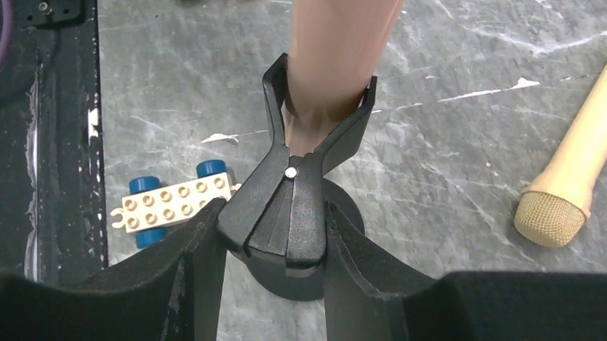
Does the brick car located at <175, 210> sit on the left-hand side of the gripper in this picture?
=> yes
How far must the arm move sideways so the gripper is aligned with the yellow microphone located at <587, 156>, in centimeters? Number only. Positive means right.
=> 25.0
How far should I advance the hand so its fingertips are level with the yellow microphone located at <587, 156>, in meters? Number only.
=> 0.120
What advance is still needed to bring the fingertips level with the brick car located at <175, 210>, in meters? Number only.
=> 0.095
